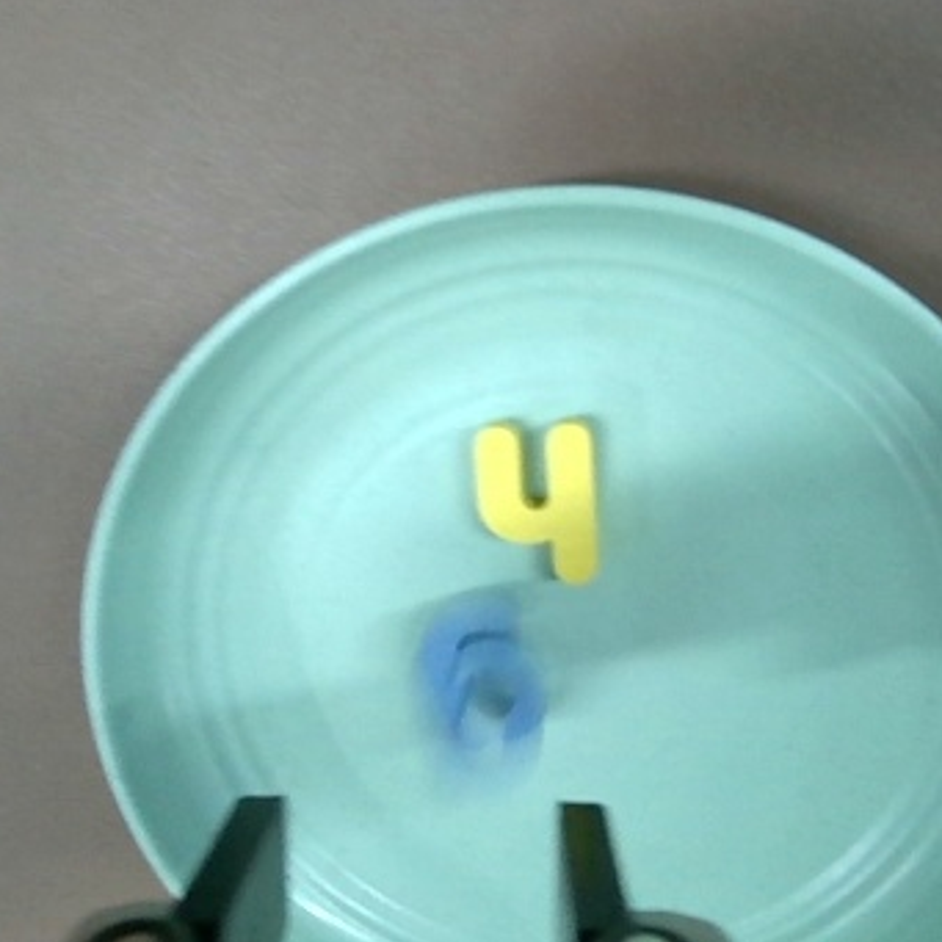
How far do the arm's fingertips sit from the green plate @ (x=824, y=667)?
10.7 centimetres
